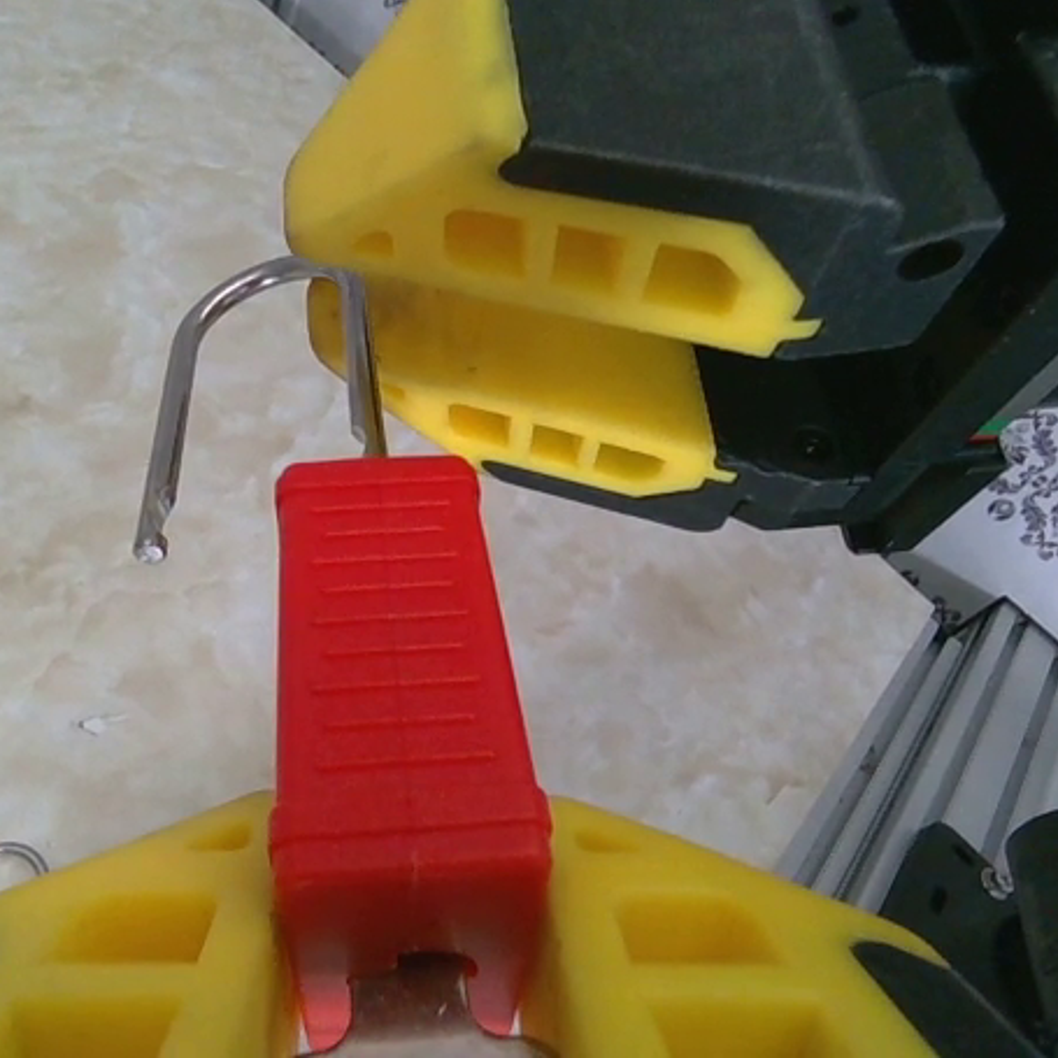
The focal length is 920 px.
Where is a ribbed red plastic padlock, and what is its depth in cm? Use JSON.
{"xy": [394, 666], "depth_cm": 7.8}
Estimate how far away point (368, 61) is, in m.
0.110
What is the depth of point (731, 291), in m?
0.098
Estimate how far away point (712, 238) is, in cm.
9.1
